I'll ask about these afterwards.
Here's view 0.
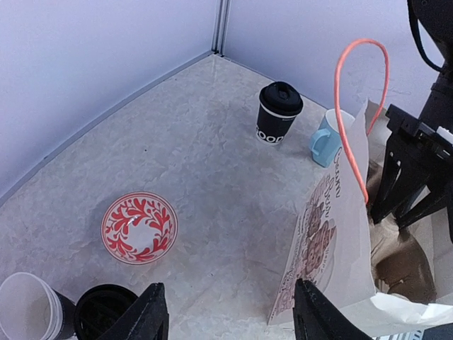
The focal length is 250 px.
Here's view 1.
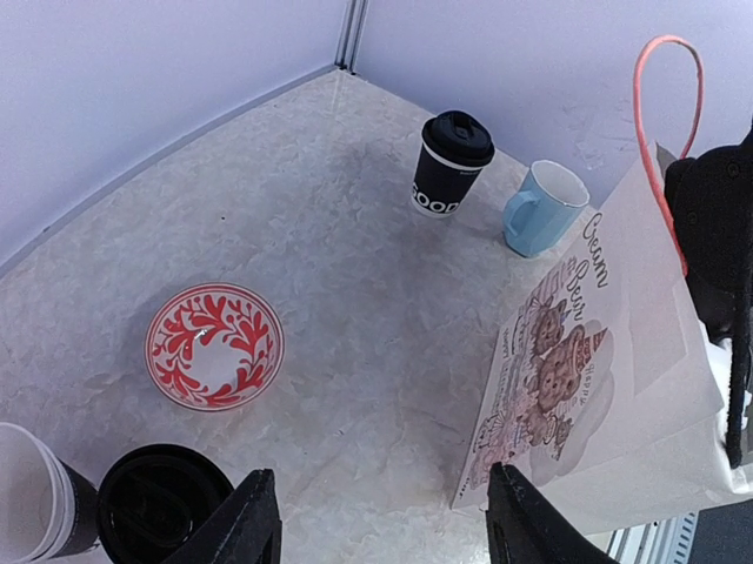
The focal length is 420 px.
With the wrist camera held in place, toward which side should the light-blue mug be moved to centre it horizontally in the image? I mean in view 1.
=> Left
